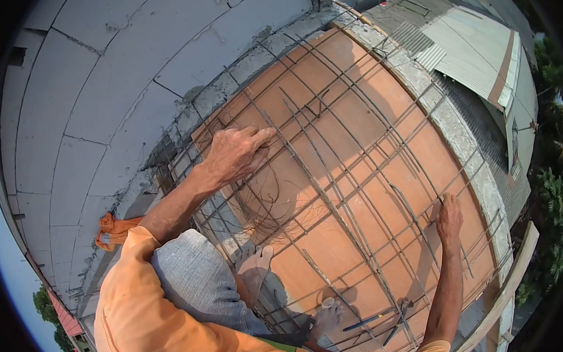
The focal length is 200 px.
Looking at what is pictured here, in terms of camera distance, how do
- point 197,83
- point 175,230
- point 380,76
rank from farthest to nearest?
1. point 197,83
2. point 380,76
3. point 175,230

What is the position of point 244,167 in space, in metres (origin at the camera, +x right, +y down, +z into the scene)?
(-0.058, -0.013, 0.302)

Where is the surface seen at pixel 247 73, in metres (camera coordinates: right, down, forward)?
(-0.119, -0.351, 0.601)

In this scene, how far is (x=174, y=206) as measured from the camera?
0.278 meters

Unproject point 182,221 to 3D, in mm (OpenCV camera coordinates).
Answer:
(-167, 78, 295)

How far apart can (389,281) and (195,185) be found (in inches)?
21.63

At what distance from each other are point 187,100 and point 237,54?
24.6cm

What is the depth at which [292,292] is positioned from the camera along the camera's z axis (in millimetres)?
518

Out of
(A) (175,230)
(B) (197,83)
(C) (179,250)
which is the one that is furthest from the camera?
(B) (197,83)

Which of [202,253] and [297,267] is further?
[297,267]

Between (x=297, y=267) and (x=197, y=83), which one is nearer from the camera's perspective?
(x=297, y=267)

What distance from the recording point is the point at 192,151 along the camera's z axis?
60.8 centimetres

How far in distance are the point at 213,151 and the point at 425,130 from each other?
557mm

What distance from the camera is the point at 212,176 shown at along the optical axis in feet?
0.940

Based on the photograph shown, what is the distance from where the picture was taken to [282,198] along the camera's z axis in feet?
1.747

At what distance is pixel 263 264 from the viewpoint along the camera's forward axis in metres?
0.515

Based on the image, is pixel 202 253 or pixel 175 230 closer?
pixel 202 253

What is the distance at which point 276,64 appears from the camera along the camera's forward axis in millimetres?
569

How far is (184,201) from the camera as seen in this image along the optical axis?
0.281m

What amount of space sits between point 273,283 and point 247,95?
0.577 meters

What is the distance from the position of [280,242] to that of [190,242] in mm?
343

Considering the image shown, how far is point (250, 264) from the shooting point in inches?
20.23

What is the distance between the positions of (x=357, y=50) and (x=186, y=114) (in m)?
0.643
